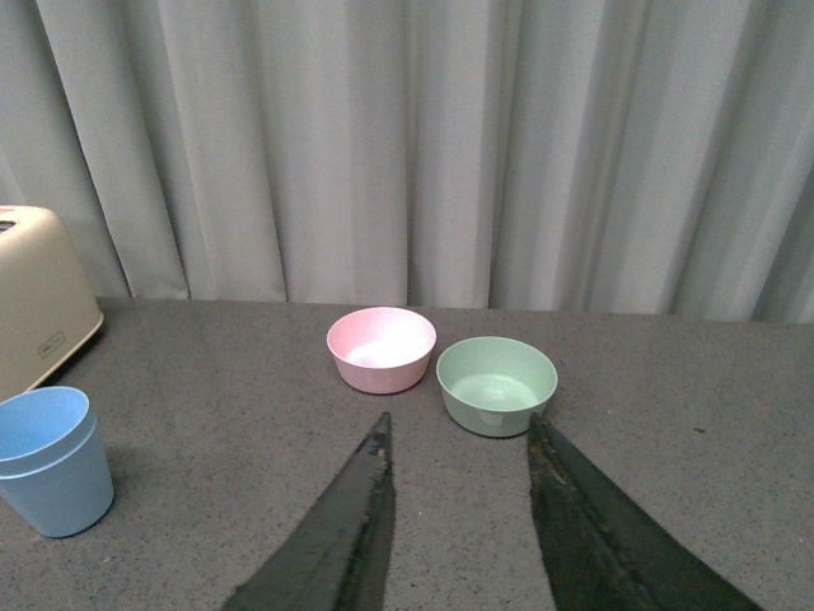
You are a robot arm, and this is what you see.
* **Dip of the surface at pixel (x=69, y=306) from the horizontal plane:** 88 deg
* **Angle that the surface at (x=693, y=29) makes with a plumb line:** 5 deg
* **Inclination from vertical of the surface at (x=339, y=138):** 4 deg
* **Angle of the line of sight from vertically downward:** 61 deg
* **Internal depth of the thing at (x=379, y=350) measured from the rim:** 1.8 inches
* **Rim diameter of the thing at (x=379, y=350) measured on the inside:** 4.5 inches
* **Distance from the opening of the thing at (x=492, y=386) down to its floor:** 1.8 inches
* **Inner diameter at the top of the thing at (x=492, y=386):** 4.4 inches
